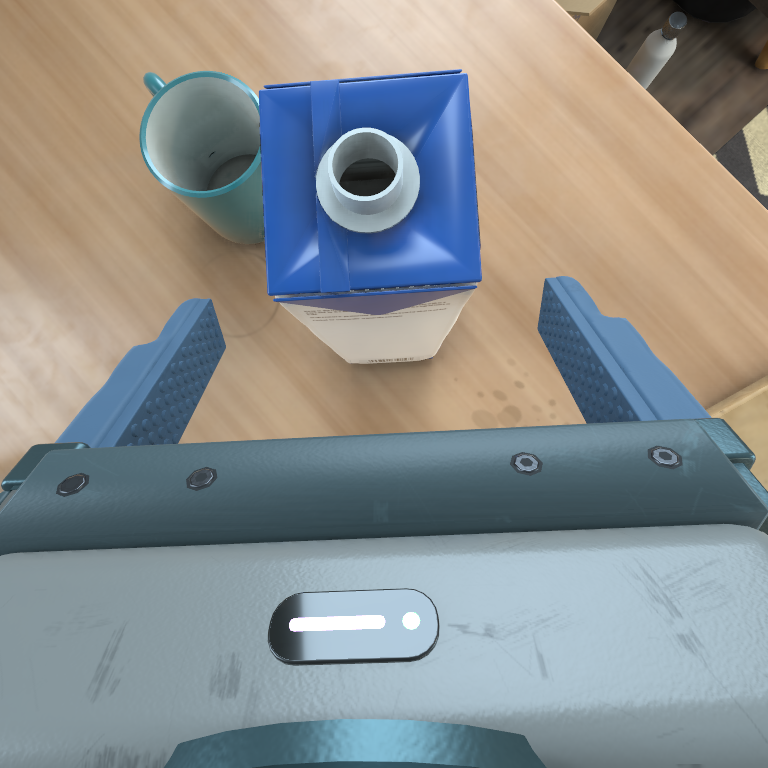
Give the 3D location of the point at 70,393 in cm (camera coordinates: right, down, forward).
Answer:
(-25.0, 0.8, 37.3)

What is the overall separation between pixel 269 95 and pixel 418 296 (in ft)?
0.258

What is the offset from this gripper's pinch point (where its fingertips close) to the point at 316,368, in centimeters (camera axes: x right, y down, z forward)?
(-5.1, 1.2, 20.4)

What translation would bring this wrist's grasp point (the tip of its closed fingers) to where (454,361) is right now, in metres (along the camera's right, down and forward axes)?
(0.057, 0.007, 0.201)

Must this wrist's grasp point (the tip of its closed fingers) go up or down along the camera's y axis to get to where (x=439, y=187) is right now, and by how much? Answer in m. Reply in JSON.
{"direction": "up", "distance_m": 0.036}

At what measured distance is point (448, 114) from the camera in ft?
0.476

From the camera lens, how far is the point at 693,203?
1.188ft

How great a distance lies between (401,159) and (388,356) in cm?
18.9

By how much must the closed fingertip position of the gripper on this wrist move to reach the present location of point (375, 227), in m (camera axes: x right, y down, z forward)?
(-0.001, -0.023, -0.019)

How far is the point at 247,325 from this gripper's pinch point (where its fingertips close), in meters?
0.235

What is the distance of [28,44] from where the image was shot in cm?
39.0

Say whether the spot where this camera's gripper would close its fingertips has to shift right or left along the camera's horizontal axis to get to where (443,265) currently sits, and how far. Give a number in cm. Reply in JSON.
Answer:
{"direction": "right", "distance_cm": 2.0}

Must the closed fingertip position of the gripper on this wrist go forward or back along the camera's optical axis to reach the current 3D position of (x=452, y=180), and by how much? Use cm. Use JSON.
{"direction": "back", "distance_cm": 1.8}

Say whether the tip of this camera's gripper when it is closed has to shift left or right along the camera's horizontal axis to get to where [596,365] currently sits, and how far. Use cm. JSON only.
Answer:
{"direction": "right", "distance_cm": 5.5}

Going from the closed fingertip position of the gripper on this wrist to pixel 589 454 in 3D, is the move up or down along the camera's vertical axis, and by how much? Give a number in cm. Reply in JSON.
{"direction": "down", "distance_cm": 3.5}

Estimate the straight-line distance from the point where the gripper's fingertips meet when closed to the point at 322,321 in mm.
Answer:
32

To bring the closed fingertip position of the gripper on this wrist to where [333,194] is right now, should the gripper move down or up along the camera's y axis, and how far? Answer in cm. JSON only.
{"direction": "up", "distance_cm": 3.4}

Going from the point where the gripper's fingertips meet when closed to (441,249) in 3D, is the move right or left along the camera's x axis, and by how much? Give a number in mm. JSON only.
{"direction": "right", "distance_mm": 20}

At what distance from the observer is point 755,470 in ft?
1.077

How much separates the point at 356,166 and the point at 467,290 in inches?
3.68
